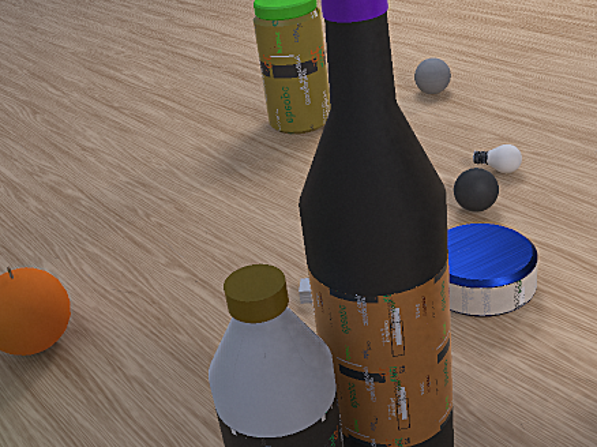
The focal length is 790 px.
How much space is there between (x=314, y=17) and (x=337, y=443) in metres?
0.55

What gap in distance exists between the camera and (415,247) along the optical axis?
1.284ft

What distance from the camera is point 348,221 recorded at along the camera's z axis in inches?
15.14

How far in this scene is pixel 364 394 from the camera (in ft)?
1.45

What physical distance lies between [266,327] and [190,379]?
229 millimetres

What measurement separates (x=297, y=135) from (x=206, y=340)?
1.176 feet

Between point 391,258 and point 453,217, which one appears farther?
point 453,217

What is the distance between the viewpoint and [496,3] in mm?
1220

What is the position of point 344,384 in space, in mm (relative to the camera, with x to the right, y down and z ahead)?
(25, 90, 446)

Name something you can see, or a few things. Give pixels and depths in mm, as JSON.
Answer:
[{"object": "jar", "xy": [292, 60], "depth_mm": 867}, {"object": "bottle", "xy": [378, 252], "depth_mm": 388}, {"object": "ball", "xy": [476, 190], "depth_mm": 709}]

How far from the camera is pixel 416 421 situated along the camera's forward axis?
1.480 feet

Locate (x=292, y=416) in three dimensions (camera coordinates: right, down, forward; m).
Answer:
(-0.003, 0.093, 0.385)

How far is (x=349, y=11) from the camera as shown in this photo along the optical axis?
0.35 meters

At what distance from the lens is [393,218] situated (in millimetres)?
382

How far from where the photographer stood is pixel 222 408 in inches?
15.52

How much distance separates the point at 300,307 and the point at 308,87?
0.33m
